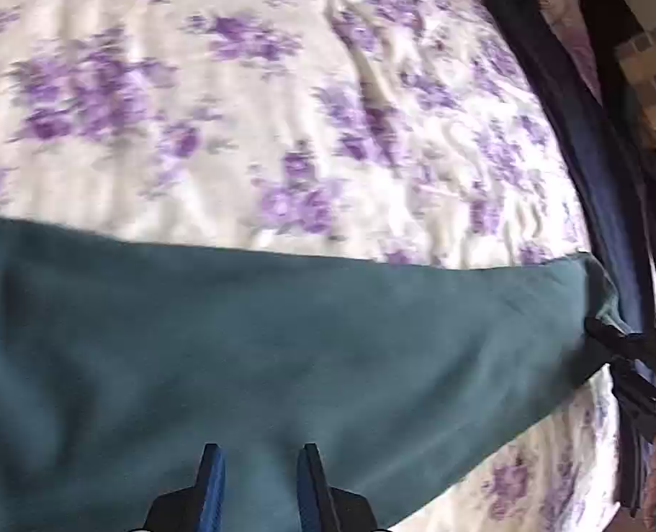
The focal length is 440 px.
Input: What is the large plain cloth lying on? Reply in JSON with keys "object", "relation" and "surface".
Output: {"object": "plain dark green cloth", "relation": "on", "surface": "white fabric with purple flowers"}
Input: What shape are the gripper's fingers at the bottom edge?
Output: Narrow and tapered
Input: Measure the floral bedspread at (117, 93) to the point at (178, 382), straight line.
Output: Just about 13.4 centimeters.
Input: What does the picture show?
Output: A plain dark green cloth lies over white fabric with purple flowers, with one gripper's fingers at the bottom and another black gripper at the cloth's right end.
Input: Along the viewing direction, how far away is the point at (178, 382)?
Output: About 13.9 centimeters from the camera.
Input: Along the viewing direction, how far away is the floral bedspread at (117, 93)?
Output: Around 17.5 centimeters.
